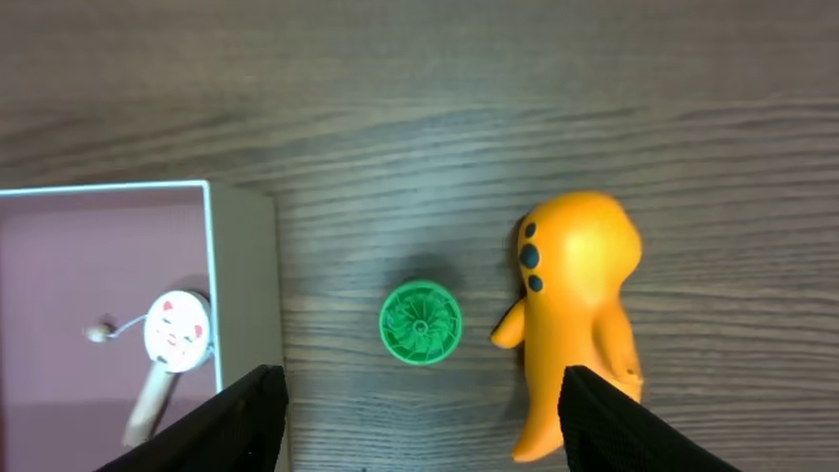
(1) Is the box at (243, 249) right of the gripper or left of it?
A. right
B. left
Solution: B
(2) I need the distance between the fingertips and the green disc at (421, 323).
A. 16.2 cm
B. 11.0 cm
Solution: A
